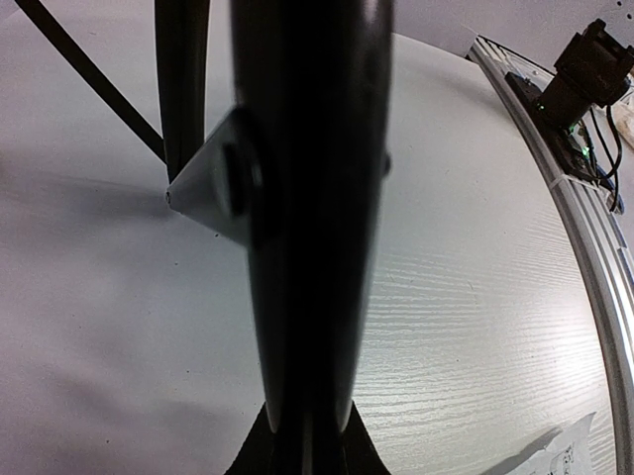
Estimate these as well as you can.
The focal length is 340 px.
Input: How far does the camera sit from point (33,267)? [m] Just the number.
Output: 0.145
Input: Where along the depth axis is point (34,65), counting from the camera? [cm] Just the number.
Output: 23.0
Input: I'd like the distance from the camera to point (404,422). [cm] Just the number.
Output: 15.0
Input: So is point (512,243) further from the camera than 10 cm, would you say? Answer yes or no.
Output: yes
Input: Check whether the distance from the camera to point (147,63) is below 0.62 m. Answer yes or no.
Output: yes
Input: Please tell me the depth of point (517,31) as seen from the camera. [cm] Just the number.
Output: 41.6
